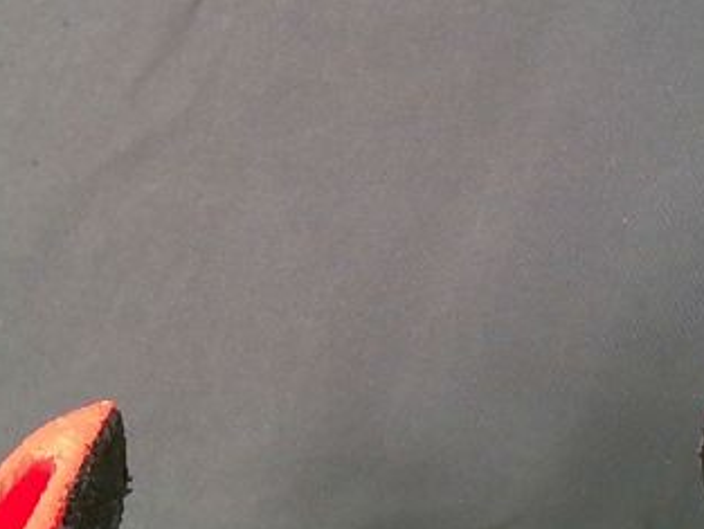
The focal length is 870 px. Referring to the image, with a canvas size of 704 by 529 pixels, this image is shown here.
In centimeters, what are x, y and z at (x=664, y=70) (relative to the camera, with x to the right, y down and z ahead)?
(6.4, -4.0, 17.6)

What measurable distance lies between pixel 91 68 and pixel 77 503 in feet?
0.414

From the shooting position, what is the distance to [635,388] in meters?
0.180

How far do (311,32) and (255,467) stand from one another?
9.3 centimetres

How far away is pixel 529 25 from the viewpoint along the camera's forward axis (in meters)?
0.178

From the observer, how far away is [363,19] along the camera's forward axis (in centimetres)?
18.0

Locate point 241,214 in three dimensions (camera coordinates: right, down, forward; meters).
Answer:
(-0.024, -0.011, 0.185)

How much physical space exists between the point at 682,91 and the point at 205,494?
13.1 centimetres

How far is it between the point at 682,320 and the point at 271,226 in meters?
0.087

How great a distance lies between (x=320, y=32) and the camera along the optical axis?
0.181 m

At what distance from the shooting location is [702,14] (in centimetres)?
17.5

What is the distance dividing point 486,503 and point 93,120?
11.7 centimetres

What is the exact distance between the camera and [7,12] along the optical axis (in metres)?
0.186

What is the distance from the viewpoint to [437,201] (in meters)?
0.181

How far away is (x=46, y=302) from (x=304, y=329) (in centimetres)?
5.7

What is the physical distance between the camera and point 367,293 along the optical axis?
184 mm

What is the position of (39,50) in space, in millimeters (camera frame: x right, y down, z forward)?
(-68, -47, 186)

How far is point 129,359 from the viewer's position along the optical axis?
0.617ft
